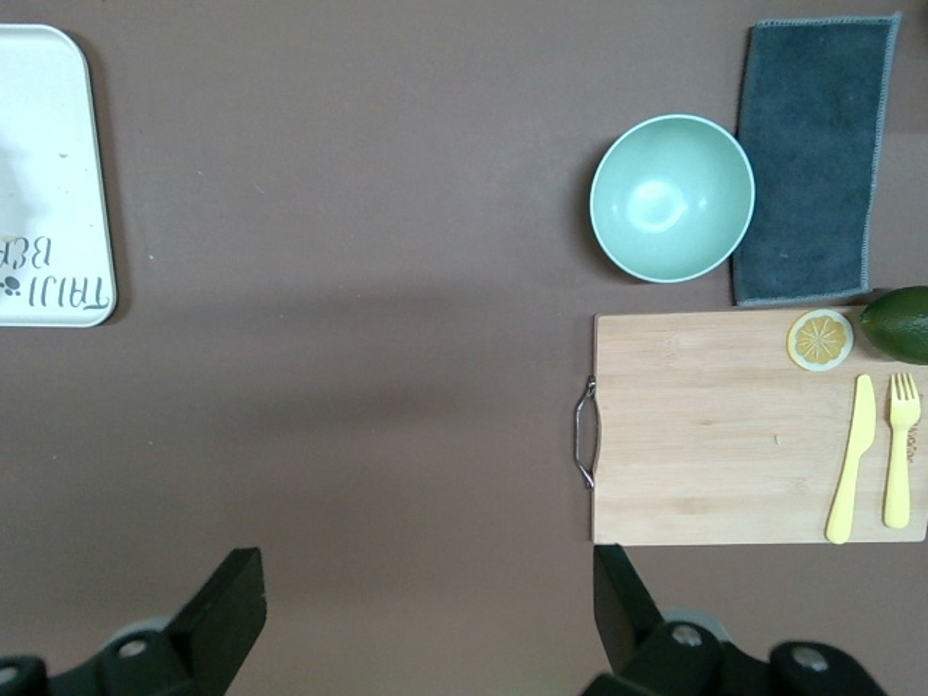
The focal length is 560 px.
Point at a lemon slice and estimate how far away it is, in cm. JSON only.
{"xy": [819, 340], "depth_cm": 51.3}
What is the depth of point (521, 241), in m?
0.515
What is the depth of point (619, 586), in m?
0.124
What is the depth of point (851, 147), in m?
0.485
